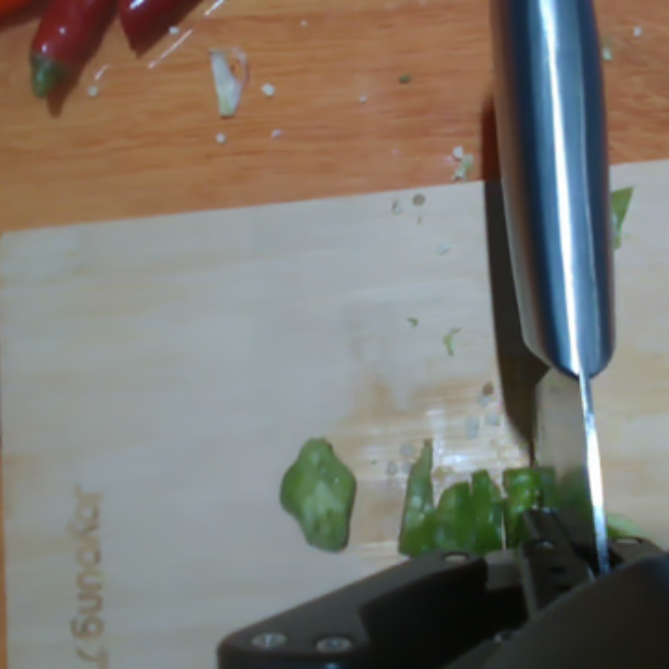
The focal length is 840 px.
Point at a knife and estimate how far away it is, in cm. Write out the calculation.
Position in the image: (550, 104)
Endpoints: (517, 288), (612, 282)
Size in the image = sqrt((612 - 517)^2 + (288 - 282)^2) = 95 px
Real size: about 1.9 cm
Depth = focal length * real size / size in the image = 840 * 1.9 / 95 = 16.8 cm
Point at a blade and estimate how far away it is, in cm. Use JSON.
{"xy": [567, 426], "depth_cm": 18.0}
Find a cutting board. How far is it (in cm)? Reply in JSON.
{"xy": [220, 335], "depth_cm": 26.7}
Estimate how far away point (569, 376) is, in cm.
16.9
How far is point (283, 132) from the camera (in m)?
0.295
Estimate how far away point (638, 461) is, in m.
0.257
